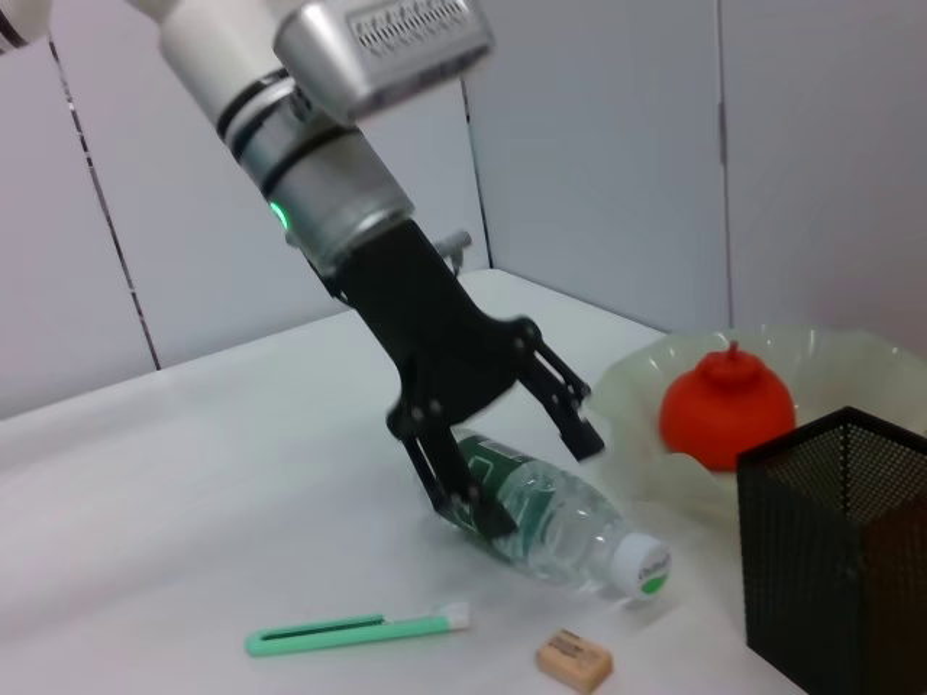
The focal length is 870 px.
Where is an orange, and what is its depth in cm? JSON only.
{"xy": [722, 411], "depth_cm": 57.1}
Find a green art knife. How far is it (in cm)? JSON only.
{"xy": [354, 633], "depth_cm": 48.1}
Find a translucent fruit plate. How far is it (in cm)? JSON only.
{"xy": [856, 371], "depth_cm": 60.5}
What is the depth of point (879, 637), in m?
0.37
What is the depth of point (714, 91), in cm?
66.1
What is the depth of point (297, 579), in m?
0.55
